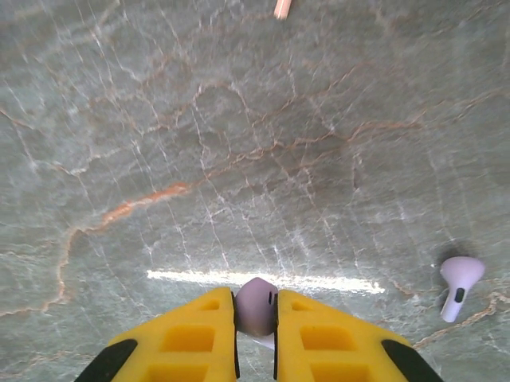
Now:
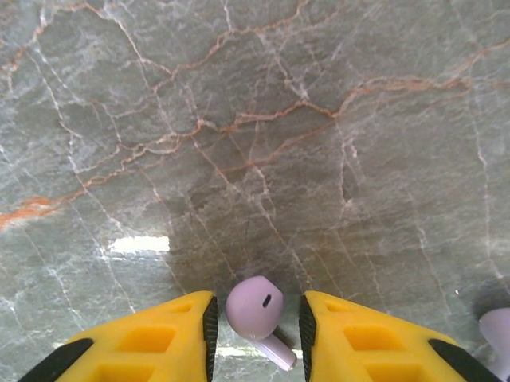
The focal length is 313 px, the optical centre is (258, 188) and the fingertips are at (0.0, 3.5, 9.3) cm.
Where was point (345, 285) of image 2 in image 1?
[356, 242]
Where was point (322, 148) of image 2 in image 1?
[342, 158]
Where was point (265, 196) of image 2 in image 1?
[309, 184]
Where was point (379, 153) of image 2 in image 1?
[374, 161]
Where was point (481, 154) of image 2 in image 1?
[432, 163]
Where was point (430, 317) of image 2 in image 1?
[411, 266]
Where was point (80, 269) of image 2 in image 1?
[195, 227]
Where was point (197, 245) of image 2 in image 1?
[267, 214]
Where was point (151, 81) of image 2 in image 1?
[251, 120]
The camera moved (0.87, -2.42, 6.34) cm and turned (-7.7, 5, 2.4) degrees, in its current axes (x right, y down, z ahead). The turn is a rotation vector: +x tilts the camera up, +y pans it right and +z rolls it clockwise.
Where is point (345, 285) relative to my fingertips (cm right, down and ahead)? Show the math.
In image 1: (356, 242)
Lens distortion: small
Without the rotation = (356, 242) rotated by (7.7, -5, -2.4) degrees = (327, 195)
Parallax in y = 195 - 285 = -90 px
Pixels from centre = 195 - 188 = 7 px
Depth = (focal length * move down - pixels from centre * move ahead) / parallax = (313 * (-2.42) - 7 * 6.34) / (-90) = (-757.46 - 44.38) / (-90) = -801.84 / (-90) = 8.9 cm
Right of the camera = (x - centre x) * depth / focal length = (345 - 258) * 8.9 / 313 = 2.5 cm
Down from the camera = (y - centre y) * depth / focal length = (285 - 188) * 8.9 / 313 = 2.8 cm
From the fingertips = (right, down, depth) - fingertips = (2.5, 2.8, 8.9) - (0.0, 3.5, 9.3) = (2.5, -0.7, -0.4) cm
Would closing now pinch that exact spot? maybe
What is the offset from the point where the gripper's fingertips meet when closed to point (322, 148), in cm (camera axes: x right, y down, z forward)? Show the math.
In image 1: (342, 158)
Lens distortion: small
Without the rotation = (342, 158) rotated by (7.7, -5, -2.4) degrees = (313, 113)
Parallax in y = 113 - 148 = -35 px
Pixels from centre = 113 - 188 = -75 px
Depth = (focal length * move down - pixels from centre * move ahead) / parallax = (313 * (-2.42) - (-75) * 6.34) / (-35) = (-757.46 - (-475.5)) / (-35) = -281.96 / (-35) = 8.1 cm
Right of the camera = (x - centre x) * depth / focal length = (322 - 258) * 8.1 / 313 = 1.7 cm
Down from the camera = (y - centre y) * depth / focal length = (148 - 188) * 8.1 / 313 = -1.0 cm
From the fingertips = (right, down, depth) - fingertips = (1.7, -1.0, 8.1) - (0.0, 3.5, 9.3) = (1.7, -4.5, -1.2) cm
Would closing now pinch that exact spot? no
